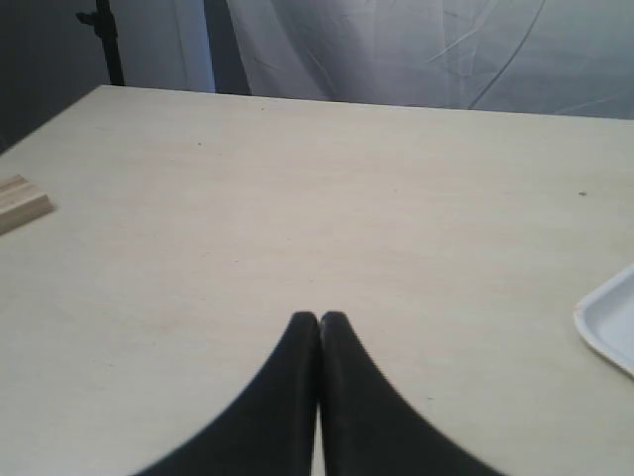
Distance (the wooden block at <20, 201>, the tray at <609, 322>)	471mm
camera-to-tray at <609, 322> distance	339mm
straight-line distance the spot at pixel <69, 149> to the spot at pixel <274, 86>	485mm
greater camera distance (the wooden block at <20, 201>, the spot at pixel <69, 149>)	the spot at pixel <69, 149>
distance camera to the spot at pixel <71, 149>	542mm
